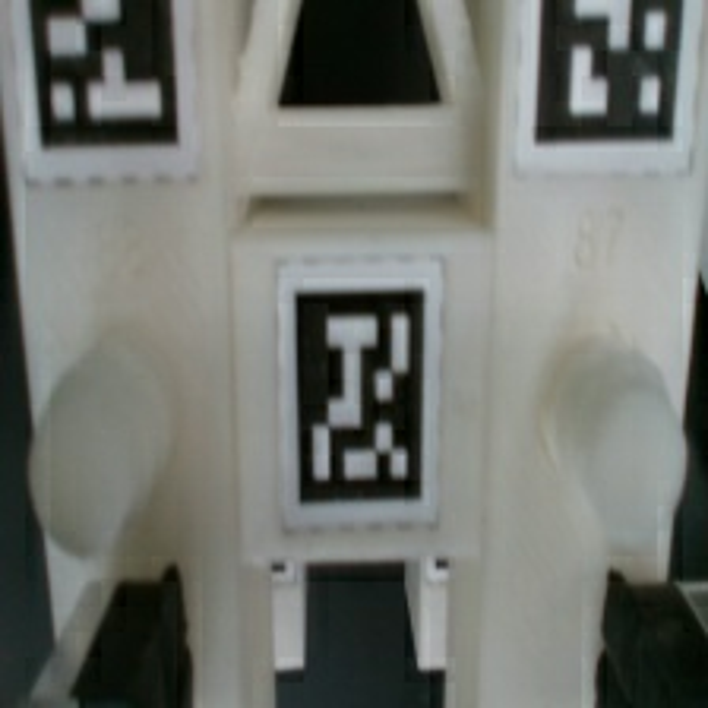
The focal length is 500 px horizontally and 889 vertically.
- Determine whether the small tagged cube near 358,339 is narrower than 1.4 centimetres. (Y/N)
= N
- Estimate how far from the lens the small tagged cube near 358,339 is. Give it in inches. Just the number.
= 3.1
